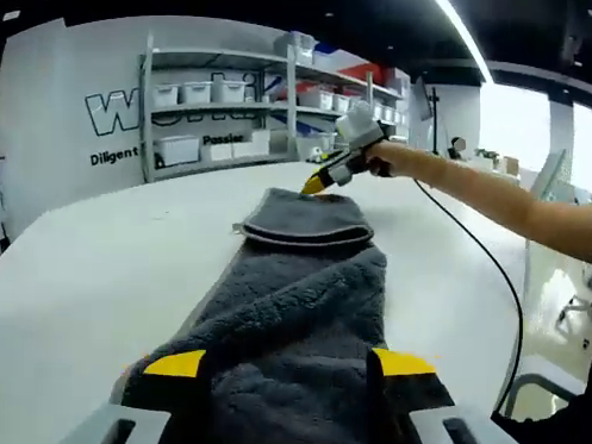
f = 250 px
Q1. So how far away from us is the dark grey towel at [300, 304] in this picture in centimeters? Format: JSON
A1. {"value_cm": 17.0}

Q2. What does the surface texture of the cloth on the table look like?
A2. It looks soft and fluffy, with a plush pile.

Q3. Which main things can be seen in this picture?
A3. Towel, table, handheld gripper, arm, shelves, storage bins, chair

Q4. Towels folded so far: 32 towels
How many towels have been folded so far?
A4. 32 towels

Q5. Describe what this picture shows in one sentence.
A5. A person's arm holds a yellow-tipped gripper device at the far end of a partly folded dark grey towel on a white table, with shelves of bins behind.

